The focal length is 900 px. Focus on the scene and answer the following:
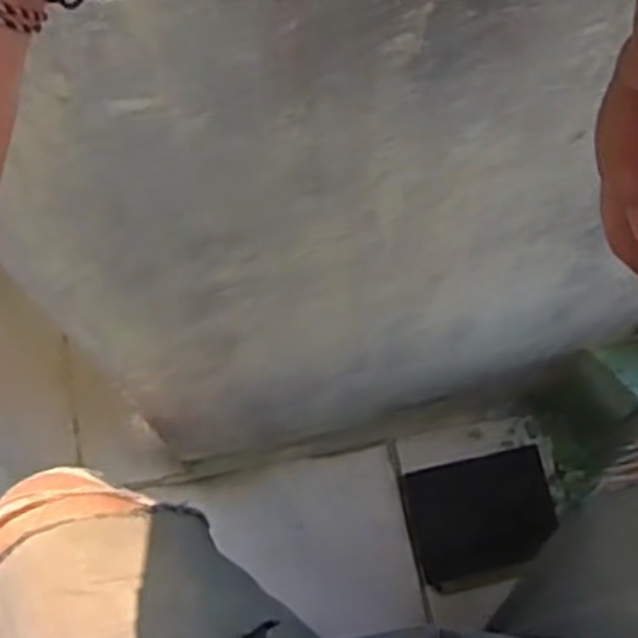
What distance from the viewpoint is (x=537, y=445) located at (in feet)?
2.851

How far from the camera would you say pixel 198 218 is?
17.54 inches

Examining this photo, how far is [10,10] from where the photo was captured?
23.3cm

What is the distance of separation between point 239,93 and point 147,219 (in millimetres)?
98

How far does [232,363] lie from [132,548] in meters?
0.145

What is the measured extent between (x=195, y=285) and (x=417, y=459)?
0.428 m

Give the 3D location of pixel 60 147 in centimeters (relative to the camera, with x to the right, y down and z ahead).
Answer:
(-10.1, -6.7, 36.7)

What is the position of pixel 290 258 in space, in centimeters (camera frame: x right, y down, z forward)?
(-1.5, -3.3, 49.5)

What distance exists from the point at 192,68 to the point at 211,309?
21.9 cm

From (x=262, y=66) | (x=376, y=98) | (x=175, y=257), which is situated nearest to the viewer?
(x=262, y=66)

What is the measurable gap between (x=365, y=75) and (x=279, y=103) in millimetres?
36

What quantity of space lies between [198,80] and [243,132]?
0.042 meters

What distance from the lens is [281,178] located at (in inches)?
16.70

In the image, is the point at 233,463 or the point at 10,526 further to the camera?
the point at 233,463

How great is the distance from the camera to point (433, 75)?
379 millimetres

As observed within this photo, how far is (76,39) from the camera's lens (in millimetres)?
319

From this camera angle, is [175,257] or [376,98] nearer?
[376,98]

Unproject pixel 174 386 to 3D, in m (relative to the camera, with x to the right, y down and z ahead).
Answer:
(-0.105, 0.049, 0.660)

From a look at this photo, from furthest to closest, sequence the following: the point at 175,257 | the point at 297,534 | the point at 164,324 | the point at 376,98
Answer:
1. the point at 297,534
2. the point at 164,324
3. the point at 175,257
4. the point at 376,98

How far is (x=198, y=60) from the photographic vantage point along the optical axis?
0.338 meters

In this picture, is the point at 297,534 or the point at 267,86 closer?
the point at 267,86

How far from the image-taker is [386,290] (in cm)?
57.9

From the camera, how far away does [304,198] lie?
44.4cm
